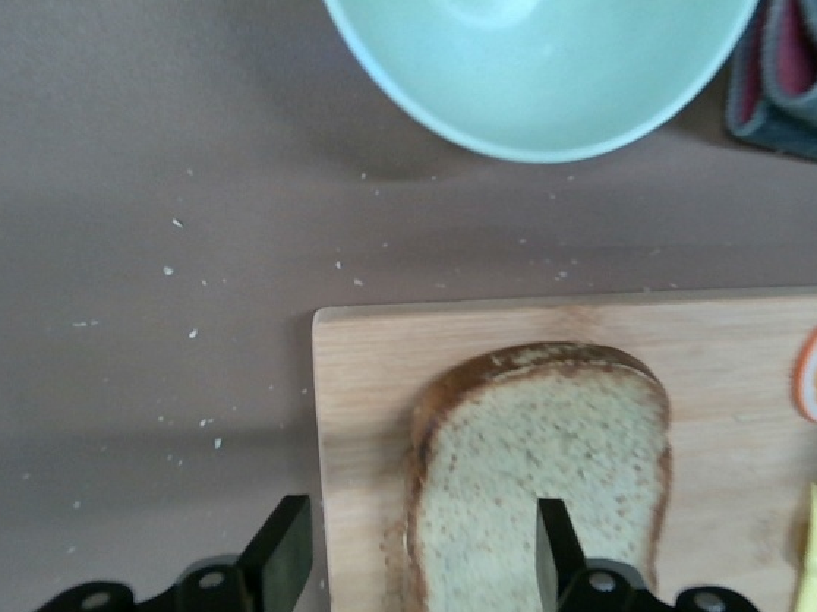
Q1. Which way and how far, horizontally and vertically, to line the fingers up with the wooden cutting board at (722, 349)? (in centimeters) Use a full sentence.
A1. Getting the TCP in line with the wooden cutting board takes 12.0 cm to the right and 3.8 cm up.

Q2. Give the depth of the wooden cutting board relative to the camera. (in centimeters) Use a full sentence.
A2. Relative to the camera, the wooden cutting board sits at a depth of 23.7 cm.

